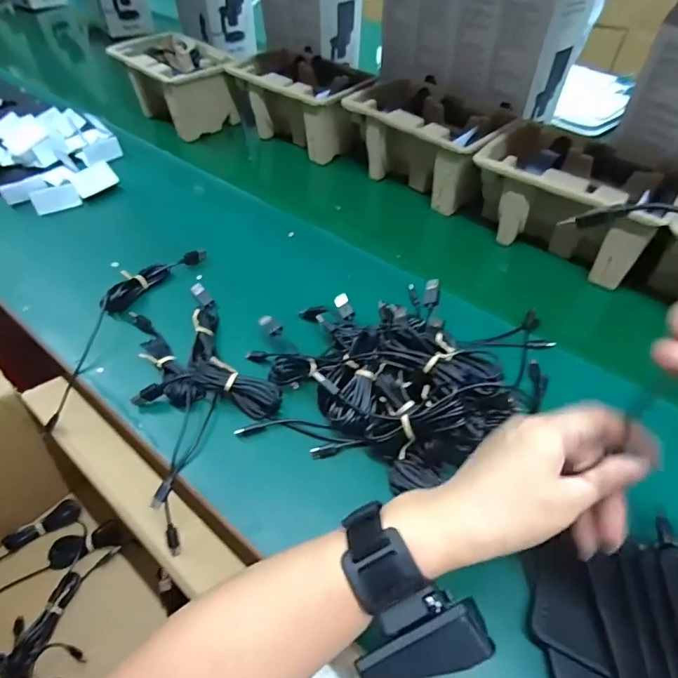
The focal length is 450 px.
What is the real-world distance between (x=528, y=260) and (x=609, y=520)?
1.359 ft

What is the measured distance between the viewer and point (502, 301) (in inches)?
23.39

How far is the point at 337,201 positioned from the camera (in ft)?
2.519

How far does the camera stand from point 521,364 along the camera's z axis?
18.66 inches

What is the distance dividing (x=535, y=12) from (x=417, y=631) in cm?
73.9

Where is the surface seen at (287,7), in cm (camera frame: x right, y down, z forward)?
(-9.8, -62.9, 86.2)

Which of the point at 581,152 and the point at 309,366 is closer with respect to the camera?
the point at 309,366

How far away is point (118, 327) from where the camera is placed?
0.513m

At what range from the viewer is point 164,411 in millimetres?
447

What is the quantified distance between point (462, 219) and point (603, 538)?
1.631 ft

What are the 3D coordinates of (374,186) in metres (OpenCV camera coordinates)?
(0.058, -0.250, 0.745)

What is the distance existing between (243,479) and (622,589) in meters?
0.304

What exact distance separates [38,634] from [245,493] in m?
0.366

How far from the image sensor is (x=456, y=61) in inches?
27.99

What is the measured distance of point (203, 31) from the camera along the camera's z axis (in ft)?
3.449

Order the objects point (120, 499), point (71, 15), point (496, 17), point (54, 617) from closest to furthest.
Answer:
point (120, 499), point (54, 617), point (496, 17), point (71, 15)

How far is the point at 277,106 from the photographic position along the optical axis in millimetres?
776

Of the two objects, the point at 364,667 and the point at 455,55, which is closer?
the point at 364,667

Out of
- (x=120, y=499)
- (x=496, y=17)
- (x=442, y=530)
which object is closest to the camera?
(x=442, y=530)

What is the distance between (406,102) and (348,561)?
66.1cm

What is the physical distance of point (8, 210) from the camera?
26.16 inches

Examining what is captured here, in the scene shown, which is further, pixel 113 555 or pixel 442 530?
pixel 113 555

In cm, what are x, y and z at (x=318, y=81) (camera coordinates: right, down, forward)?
(-3.4, -44.0, 77.7)
